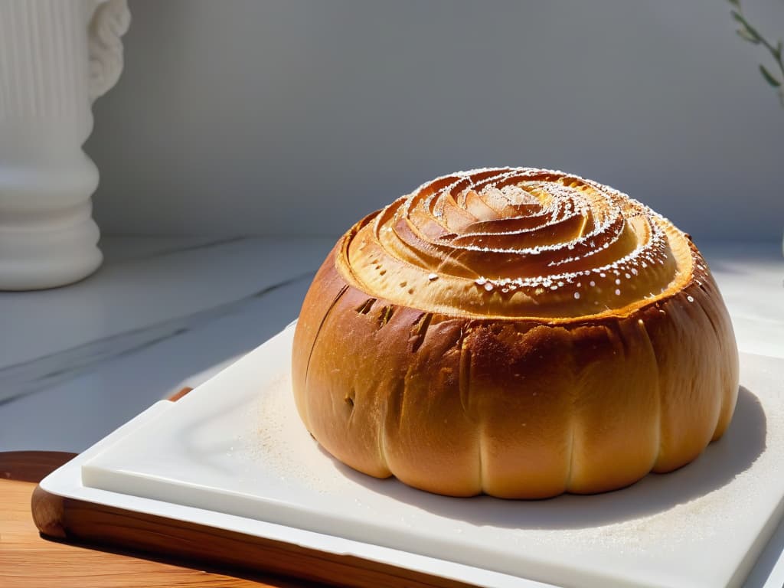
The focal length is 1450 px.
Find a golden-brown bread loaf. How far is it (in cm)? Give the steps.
Location: (515, 340)
Edges: (295, 337), (735, 344)
Size in pixels = √((735 − 295)² + (344 − 337)²) = 440 px
Real size ≈ 19.5 cm
Distance = focal length × real size ÷ size in pixels = 1450 × 19.5 ÷ 440 = 64.3 cm
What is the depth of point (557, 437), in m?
0.625
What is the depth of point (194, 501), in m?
0.635
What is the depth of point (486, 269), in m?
0.650
